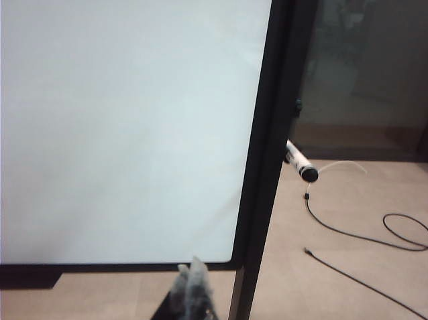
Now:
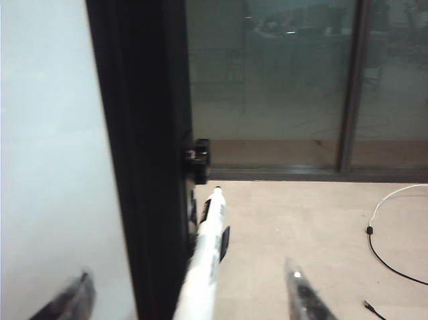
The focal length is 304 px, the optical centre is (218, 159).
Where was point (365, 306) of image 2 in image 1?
[305, 251]
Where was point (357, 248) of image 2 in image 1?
[297, 210]
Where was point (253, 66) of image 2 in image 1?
hidden
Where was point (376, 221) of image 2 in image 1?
[311, 190]
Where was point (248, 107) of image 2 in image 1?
hidden
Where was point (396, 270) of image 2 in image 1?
[327, 225]
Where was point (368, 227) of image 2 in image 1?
[305, 194]
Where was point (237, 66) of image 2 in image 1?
hidden
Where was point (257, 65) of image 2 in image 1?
hidden
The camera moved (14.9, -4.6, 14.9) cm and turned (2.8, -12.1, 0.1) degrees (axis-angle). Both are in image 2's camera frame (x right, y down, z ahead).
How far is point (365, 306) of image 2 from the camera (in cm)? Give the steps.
In image 1: (305, 251)
Lens distortion: small
Corrected for the turn = (305, 251) rotated by (-2.8, 12.1, -0.1) degrees = (383, 277)
Disparity in y = 277 - 306 = -29 px
Pixels from centre = 277 - 159 = 118 px
Depth = (focal length * move down - pixels from centre * move ahead) / disparity = (304 * (-4.6) - 118 * 14.9) / (-29) = (-1398.4 - 1758.2) / (-29) = -3156.6 / (-29) = 108.8 cm
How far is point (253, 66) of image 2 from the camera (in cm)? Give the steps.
In image 1: hidden, so can't triangulate
Depth ~ 169.2 cm
